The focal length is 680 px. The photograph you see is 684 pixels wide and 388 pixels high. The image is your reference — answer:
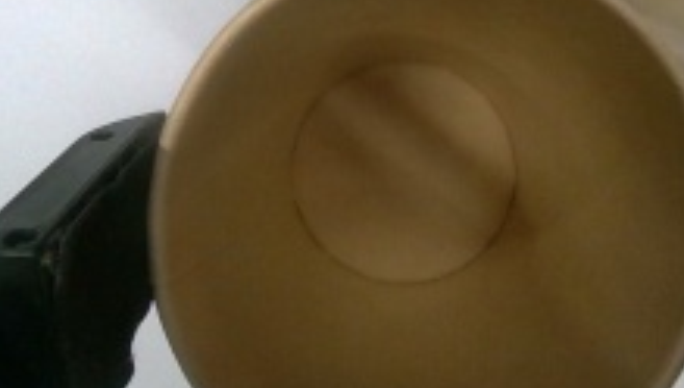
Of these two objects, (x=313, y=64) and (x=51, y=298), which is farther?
(x=313, y=64)

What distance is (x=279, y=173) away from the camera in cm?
15.1

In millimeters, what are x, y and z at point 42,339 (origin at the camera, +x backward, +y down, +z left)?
(-69, 14, 30)

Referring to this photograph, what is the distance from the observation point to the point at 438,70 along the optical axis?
0.16 m

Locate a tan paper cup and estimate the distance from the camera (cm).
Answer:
[426, 361], 11.9 cm

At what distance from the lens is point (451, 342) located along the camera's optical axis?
0.412ft

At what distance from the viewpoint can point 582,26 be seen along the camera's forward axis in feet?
0.28

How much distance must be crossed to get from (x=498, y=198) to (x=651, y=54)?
0.09m

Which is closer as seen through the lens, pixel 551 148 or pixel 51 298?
pixel 51 298

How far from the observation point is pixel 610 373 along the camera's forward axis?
89mm

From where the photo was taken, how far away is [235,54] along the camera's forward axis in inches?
3.18

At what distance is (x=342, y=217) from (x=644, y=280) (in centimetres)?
8.4

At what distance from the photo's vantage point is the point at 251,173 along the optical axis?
0.399 feet

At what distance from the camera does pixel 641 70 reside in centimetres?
8.2

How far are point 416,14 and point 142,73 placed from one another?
16.2cm

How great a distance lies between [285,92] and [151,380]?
16.5 cm

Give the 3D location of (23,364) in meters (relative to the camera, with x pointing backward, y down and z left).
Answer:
(-0.071, 0.017, 0.032)

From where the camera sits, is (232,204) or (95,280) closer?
(95,280)
